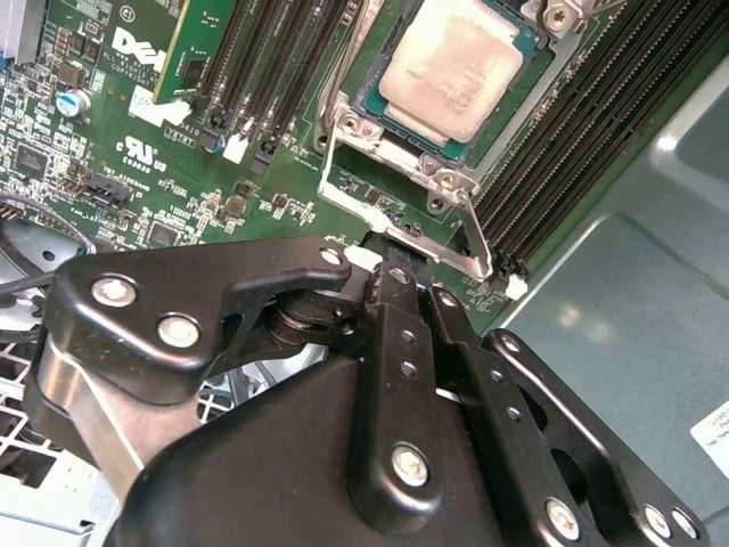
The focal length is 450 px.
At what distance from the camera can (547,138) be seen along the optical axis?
7.28 inches

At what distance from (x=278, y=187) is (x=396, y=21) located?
0.080 metres

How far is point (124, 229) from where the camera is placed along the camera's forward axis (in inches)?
7.98

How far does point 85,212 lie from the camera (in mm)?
198

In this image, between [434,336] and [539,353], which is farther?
[539,353]

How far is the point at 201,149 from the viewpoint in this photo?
0.185 m

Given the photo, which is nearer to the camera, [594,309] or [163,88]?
[163,88]

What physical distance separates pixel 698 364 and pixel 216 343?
14.2 cm

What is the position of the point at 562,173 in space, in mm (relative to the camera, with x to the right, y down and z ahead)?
(85, -42, 192)

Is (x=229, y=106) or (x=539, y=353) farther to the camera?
(x=539, y=353)

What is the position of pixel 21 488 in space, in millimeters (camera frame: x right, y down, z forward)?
(-134, 85, 176)

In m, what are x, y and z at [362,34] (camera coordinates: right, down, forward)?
(0.000, -0.086, 0.164)

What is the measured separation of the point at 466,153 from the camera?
184 millimetres

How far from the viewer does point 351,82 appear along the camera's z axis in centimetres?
17.1

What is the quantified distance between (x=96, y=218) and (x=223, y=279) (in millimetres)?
150

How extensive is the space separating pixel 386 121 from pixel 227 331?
11.5cm

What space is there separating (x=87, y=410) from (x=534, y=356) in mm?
102

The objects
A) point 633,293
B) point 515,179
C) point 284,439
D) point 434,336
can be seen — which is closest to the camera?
point 284,439

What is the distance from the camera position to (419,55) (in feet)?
0.530

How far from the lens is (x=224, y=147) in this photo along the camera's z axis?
0.607 ft

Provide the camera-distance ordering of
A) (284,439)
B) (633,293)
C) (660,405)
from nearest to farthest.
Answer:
(284,439)
(660,405)
(633,293)

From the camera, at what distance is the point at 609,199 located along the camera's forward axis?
197 millimetres

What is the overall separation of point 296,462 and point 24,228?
0.221 meters
